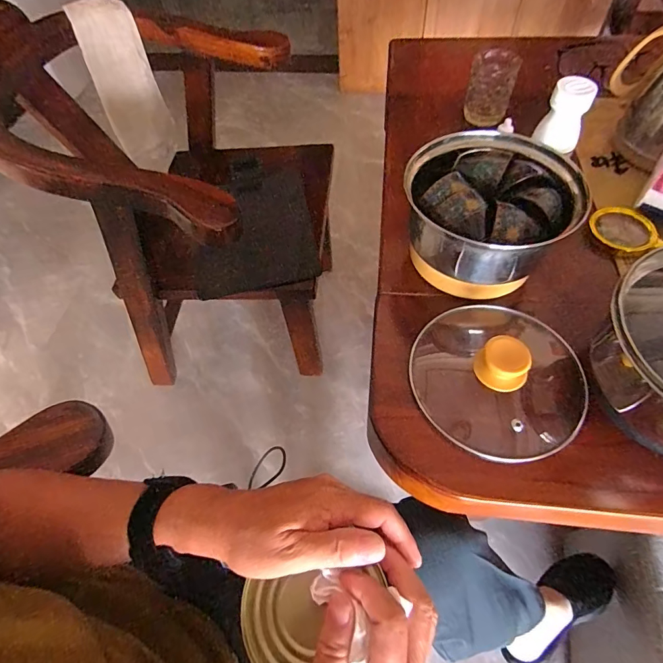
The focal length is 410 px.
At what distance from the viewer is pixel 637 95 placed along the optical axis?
531 mm

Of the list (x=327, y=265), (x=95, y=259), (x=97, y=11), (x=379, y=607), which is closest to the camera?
(x=379, y=607)

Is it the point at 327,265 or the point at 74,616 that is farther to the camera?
the point at 327,265

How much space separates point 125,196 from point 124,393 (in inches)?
28.87

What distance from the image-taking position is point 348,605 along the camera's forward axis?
246 mm

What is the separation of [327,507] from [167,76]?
1.008 meters

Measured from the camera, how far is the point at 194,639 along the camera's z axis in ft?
1.112

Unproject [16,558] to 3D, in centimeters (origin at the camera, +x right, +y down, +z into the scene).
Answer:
(-21.7, 15.7, 28.3)

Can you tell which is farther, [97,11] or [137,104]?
[137,104]

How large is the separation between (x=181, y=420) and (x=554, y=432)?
98.5 centimetres

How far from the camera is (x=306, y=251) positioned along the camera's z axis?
2.766ft

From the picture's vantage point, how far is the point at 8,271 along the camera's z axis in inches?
55.55

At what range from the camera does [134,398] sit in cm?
115.5

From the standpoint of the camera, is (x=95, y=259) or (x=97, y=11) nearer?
(x=97, y=11)

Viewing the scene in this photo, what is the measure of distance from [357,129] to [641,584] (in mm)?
1743

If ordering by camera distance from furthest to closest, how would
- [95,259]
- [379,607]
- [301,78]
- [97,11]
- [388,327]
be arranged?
[301,78] → [95,259] → [97,11] → [388,327] → [379,607]

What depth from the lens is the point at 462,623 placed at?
0.401 m

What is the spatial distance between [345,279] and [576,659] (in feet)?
3.442

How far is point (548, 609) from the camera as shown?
65.0 centimetres

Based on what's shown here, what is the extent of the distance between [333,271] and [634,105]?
90.2cm

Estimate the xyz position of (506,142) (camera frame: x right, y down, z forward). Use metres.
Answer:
(0.177, -0.192, 0.416)

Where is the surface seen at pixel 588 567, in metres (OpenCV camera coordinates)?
(0.446, 0.409, 0.712)

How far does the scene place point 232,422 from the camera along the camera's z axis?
112.2 centimetres
